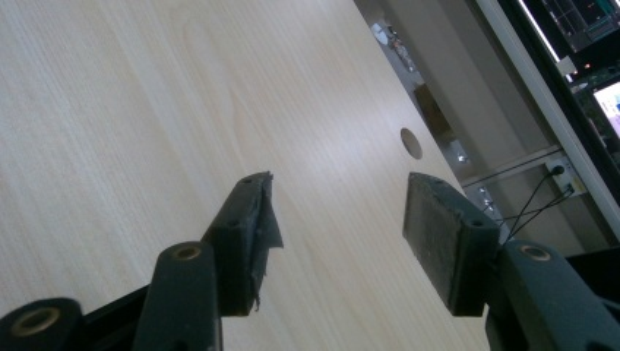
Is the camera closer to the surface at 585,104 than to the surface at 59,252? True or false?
False.
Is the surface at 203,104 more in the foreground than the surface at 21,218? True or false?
False.
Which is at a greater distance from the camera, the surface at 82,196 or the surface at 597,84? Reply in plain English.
The surface at 597,84.
